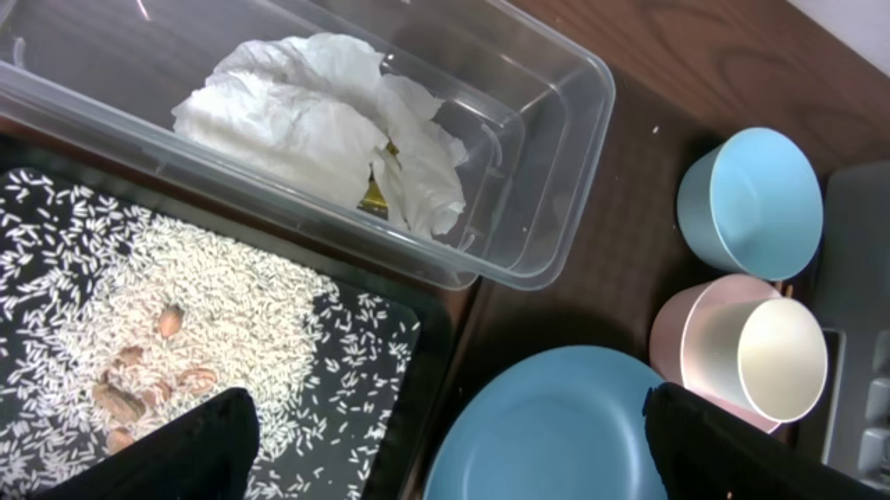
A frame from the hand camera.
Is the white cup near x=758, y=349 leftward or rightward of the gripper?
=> right
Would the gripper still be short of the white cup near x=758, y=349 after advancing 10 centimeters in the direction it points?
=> yes
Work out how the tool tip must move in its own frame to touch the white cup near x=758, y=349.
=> 20.0 centimeters right, then 11.1 centimeters down, then 16.0 centimeters forward
